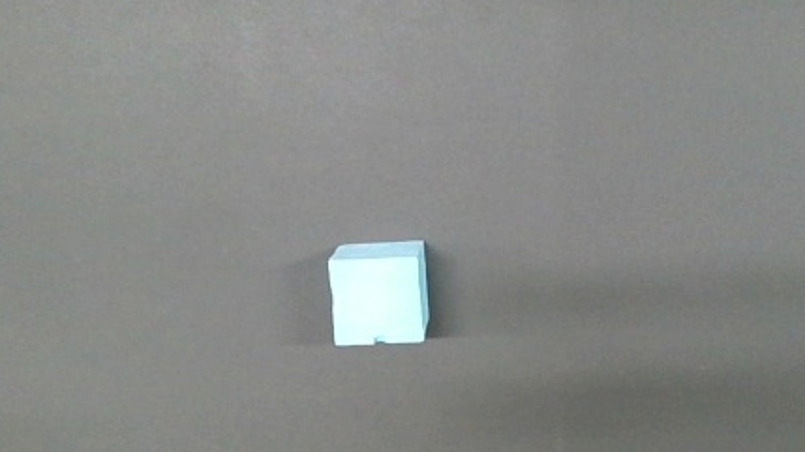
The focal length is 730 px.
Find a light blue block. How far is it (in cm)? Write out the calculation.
Location: (378, 280)
Endpoints: (332, 296), (426, 290)
Span in the image = sqrt((426 - 332)**2 + (296 - 290)**2) = 94 px
Physical span ~ 6.1 cm
Distance = focal length * physical span / span in the image = 730 * 6.1 / 94 = 47.4 cm
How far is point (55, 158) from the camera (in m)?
0.52
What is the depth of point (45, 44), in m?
0.50
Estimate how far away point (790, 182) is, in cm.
52.2
